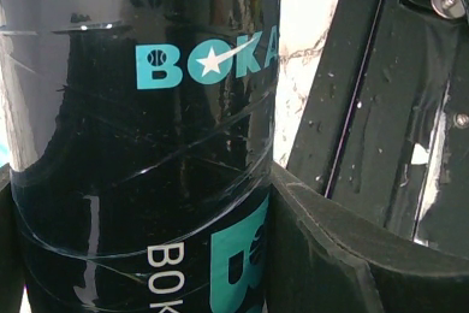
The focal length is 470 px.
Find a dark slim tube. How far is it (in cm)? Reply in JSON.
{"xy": [135, 11], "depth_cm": 7.7}
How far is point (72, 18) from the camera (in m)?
0.079
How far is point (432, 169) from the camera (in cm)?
33.8
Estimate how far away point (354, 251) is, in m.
0.076
